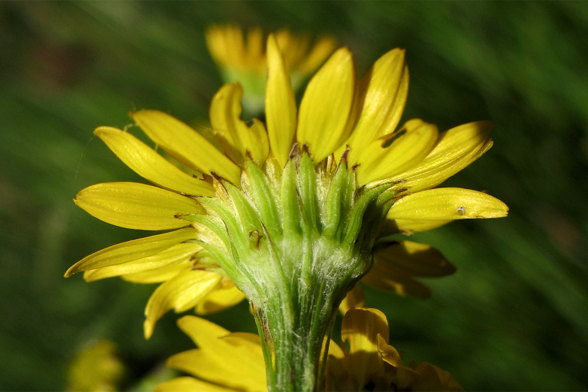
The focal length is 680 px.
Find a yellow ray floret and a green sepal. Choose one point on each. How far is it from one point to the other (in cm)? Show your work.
Yellow ray floret: pixel (132, 250), depth ~ 5.1 cm
Green sepal: pixel (262, 199), depth ~ 5.1 cm
Difference across the image ~ 1.0 cm
Depth difference = 5.1 - 5.1 = 0.0 cm
Distance = sqrt(difference across the image**2 + depth difference**2) = sqrt(1.0**2 + 0.0**2) = 1.0 cm
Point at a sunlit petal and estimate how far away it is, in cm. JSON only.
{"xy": [279, 105], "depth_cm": 4.8}
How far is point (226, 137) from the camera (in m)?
0.050
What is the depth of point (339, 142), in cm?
5.0
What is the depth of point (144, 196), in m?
0.050
